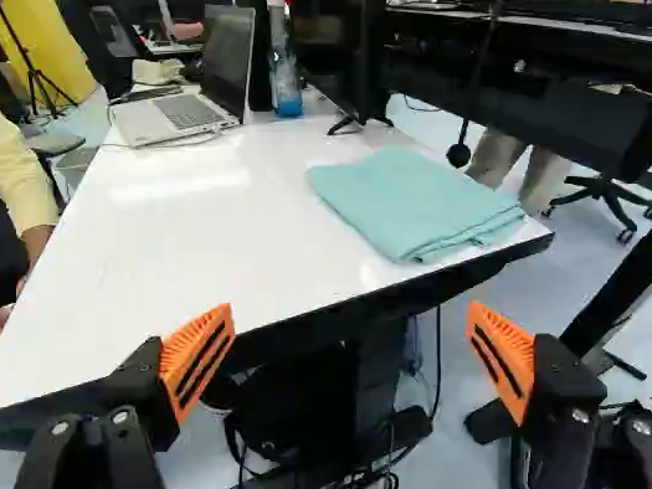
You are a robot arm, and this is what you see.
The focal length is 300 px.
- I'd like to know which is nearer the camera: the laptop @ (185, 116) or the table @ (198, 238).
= table
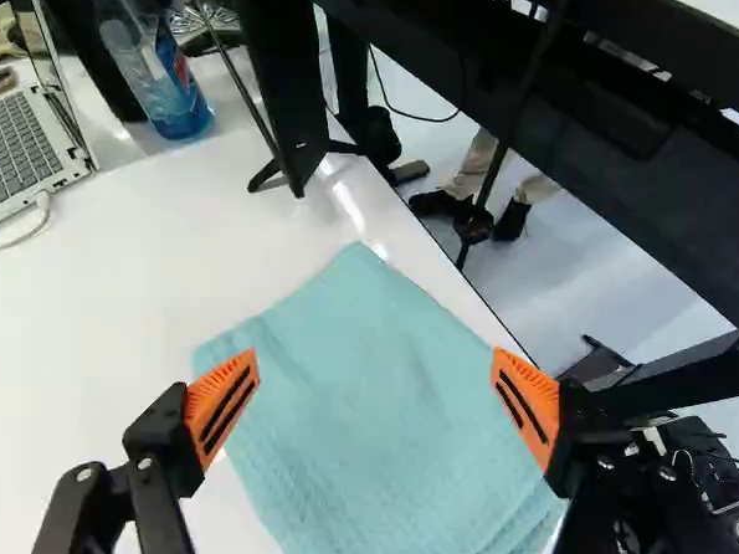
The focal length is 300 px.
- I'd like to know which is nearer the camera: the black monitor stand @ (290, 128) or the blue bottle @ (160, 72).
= black monitor stand
